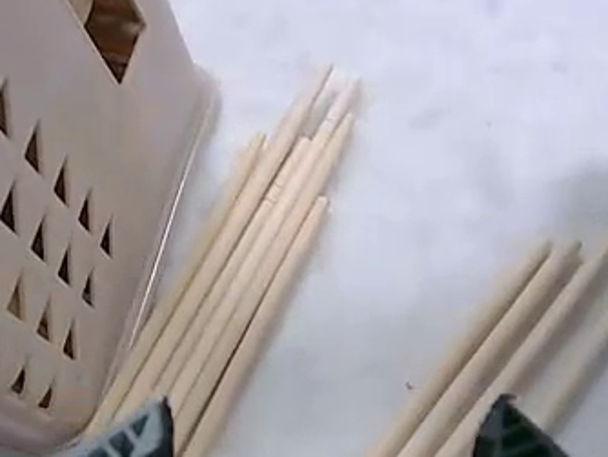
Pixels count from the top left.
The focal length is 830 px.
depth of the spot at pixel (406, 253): 0.24 m
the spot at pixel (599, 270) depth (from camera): 0.23 m
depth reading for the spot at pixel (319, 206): 0.25 m
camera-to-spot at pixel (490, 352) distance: 0.22 m
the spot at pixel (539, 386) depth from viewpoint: 0.22 m
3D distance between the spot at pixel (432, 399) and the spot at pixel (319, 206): 0.06 m
